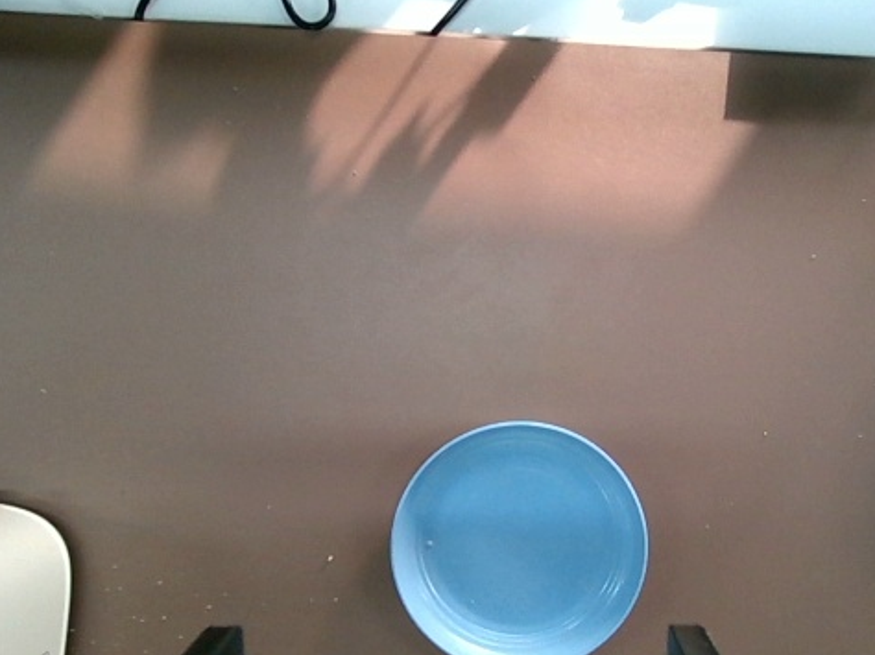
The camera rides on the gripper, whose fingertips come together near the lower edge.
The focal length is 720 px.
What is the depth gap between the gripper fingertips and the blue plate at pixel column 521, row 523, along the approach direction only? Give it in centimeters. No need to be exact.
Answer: 40 centimeters
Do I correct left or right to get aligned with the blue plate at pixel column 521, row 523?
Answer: right
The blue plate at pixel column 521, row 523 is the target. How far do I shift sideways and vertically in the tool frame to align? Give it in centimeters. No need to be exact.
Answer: 2 centimeters to the right; 9 centimeters down
